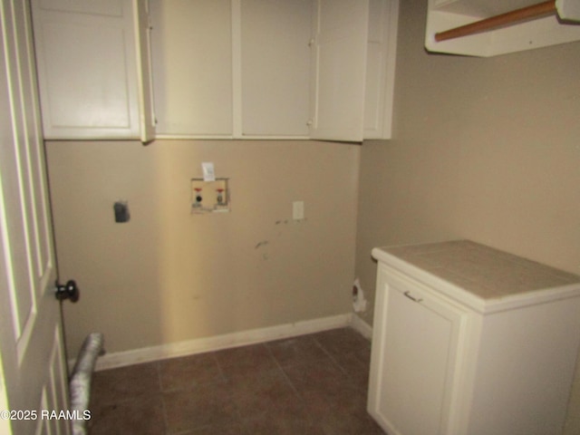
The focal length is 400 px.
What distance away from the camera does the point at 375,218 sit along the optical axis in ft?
8.67

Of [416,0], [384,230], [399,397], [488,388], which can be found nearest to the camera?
[488,388]

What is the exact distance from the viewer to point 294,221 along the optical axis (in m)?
2.69

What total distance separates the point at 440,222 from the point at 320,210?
878 millimetres

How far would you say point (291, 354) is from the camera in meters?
2.62

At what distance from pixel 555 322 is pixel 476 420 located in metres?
0.45

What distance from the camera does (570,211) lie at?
1.48 meters

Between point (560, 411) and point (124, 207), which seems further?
point (124, 207)

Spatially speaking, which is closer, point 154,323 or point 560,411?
point 560,411

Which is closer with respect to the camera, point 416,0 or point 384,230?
point 416,0

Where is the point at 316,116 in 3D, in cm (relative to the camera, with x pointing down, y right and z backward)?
(-60, 16, -238)

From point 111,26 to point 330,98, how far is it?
1.13 meters

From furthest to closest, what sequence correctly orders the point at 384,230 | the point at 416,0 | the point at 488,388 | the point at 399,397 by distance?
the point at 384,230
the point at 416,0
the point at 399,397
the point at 488,388

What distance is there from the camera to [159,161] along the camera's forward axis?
2318mm

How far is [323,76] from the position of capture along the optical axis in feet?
7.45

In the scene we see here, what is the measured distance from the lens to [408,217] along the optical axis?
7.68 ft

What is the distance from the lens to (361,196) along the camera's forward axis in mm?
2771

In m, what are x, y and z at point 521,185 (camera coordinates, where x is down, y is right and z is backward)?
(-0.13, 0.96, -1.65)

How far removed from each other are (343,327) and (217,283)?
3.36 ft

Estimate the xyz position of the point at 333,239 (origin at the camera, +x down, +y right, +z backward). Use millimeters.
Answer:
(157, 311, -2828)

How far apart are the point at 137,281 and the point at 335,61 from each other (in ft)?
5.61

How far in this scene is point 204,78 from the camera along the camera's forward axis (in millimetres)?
2227

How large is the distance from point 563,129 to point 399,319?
3.17 ft
